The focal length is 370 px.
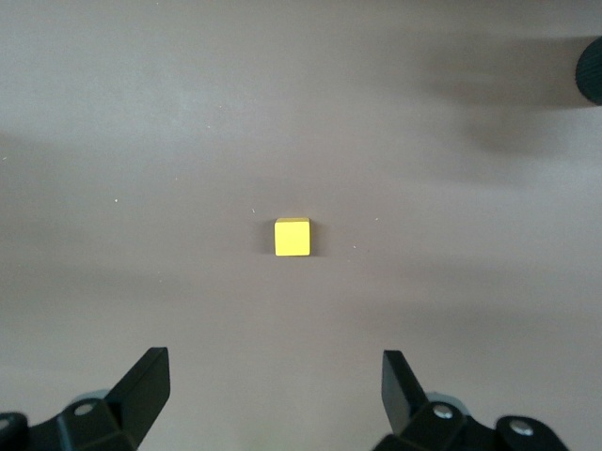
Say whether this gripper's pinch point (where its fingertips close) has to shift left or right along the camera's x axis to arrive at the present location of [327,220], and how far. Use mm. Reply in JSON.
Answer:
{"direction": "right", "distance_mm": 49}

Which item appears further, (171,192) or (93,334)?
(93,334)

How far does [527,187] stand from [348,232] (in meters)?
0.277

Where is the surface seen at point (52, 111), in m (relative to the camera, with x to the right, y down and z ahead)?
(-0.389, -0.179, 0.558)

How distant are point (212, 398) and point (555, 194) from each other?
64.6 cm

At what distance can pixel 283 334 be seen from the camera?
60.1 cm

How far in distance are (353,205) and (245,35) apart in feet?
0.974

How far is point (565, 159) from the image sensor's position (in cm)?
53.5

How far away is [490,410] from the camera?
605mm

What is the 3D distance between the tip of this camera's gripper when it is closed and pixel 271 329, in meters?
0.452

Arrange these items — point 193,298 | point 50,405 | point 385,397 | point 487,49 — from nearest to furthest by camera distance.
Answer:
point 385,397
point 487,49
point 193,298
point 50,405

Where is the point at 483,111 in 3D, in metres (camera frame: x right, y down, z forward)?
(0.263, -0.170, 0.529)

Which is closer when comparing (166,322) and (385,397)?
(385,397)

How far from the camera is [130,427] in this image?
119 millimetres

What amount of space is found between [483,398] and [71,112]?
0.807 m

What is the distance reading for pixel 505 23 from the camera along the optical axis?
0.509 meters

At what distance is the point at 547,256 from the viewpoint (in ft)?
1.834

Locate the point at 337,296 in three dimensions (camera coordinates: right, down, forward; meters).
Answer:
(0.054, 0.112, 0.586)

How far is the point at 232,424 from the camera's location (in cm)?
63.3

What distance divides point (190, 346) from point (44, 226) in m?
0.308

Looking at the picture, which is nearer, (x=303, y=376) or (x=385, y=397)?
(x=385, y=397)

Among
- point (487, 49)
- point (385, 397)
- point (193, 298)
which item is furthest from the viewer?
point (193, 298)

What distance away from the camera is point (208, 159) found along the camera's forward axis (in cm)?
55.9

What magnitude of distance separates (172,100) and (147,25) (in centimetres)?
11.1

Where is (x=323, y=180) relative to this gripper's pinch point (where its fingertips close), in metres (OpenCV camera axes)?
(0.041, -0.130, 0.393)

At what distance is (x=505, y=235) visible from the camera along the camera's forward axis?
557 millimetres

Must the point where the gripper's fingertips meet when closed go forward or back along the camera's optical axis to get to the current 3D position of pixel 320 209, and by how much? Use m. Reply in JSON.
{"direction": "forward", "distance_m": 0.401}
